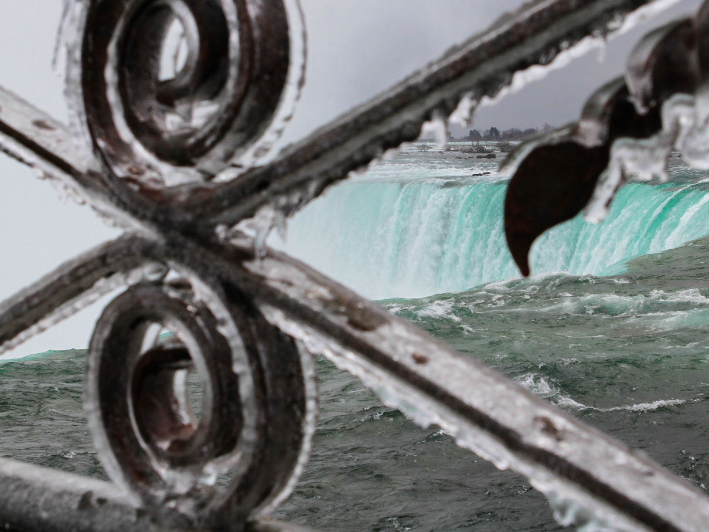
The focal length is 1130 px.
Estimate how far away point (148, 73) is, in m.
0.527
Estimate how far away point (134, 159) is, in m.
0.528
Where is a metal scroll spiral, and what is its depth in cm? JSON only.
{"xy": [206, 55], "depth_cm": 51.8}
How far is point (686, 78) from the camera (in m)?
0.486
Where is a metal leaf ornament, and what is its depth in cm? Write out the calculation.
Location: (596, 138)
Endpoints: (508, 246), (695, 34)
Size in the image = √((695 - 508)² + (246 - 34)²) = 283 px
Actual size ≈ 12.3 cm
Depth = focal length · actual size / size in the image = 1130 · 12.3 / 283 = 49.1 cm
